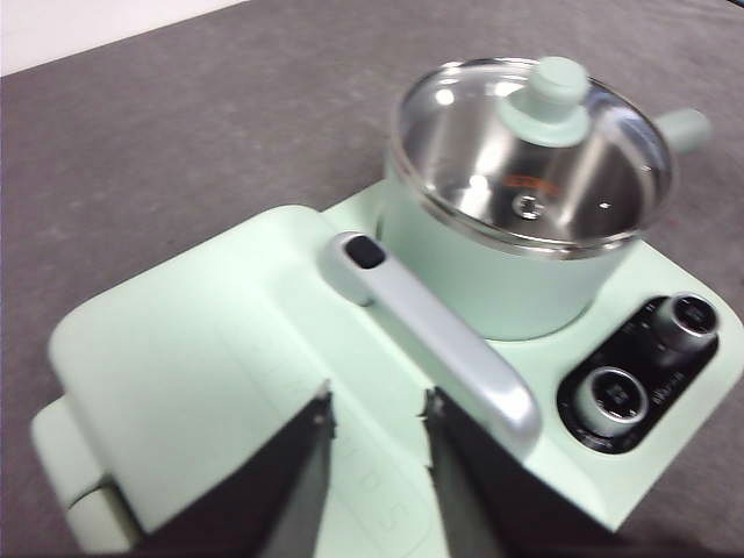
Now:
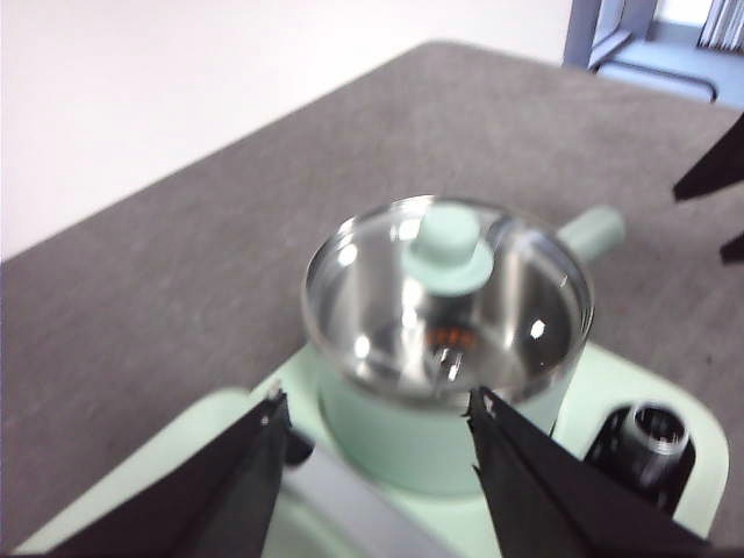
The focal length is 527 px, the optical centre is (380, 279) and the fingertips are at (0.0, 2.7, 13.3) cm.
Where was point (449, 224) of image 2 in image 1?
[560, 75]
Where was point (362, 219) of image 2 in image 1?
[466, 64]
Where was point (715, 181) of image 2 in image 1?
out of view
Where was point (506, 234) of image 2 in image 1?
[598, 110]
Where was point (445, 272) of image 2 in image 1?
[540, 123]
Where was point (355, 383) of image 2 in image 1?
[433, 208]
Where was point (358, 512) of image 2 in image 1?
[424, 314]
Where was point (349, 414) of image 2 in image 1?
[415, 243]
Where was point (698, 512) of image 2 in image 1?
[706, 396]
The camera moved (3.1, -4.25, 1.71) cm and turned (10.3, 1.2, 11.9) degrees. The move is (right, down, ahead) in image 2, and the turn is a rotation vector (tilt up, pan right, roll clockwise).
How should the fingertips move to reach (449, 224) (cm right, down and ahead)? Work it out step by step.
In image 1: (560, 75)
Lens distortion: small
Corrected for the turn = (560, 75) rotated by (-10.3, -1.2, -11.9) degrees = (505, 149)
Shift in y = 149 - 224 = -75 px
Pixels from centre = 149 - 279 = -130 px
Depth = (focal length * move down - pixels from centre * move ahead) / shift = (527 * (-4.25) - (-130) * 1.71) / (-75) = (-2239.75 - (-222.3)) / (-75) = -2017.45 / (-75) = 26.9 cm
Right of the camera = (x - centre x) * depth / focal length = (449 - 380) * 26.9 / 527 = 3.5 cm
Down from the camera = (y - centre y) * depth / focal length = (224 - 279) * 26.9 / 527 = -2.8 cm
From the fingertips = (right, down, depth) - fingertips = (3.5, -2.8, 26.9) - (0.0, 2.7, 13.3) = (3.5, -5.5, 13.6) cm
Is that point where the fingertips would close? no
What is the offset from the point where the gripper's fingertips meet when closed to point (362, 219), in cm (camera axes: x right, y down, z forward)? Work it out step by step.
In image 1: (466, 64)
Lens distortion: small
Corrected for the turn = (466, 64) rotated by (-10.3, -1.2, -11.9) degrees = (416, 157)
Shift in y = 157 - 219 = -62 px
Pixels from centre = 157 - 279 = -122 px
Depth = (focal length * move down - pixels from centre * move ahead) / shift = (527 * (-4.25) - (-122) * 1.71) / (-62) = (-2239.75 - (-208.62)) / (-62) = -2031.13 / (-62) = 32.8 cm
Right of the camera = (x - centre x) * depth / focal length = (362 - 380) * 32.8 / 527 = -1.1 cm
Down from the camera = (y - centre y) * depth / focal length = (219 - 279) * 32.8 / 527 = -3.7 cm
From the fingertips = (right, down, depth) - fingertips = (-1.1, -3.7, 32.8) - (0.0, 2.7, 13.3) = (-1.1, -6.4, 19.5) cm
Is that point where the fingertips would close? no
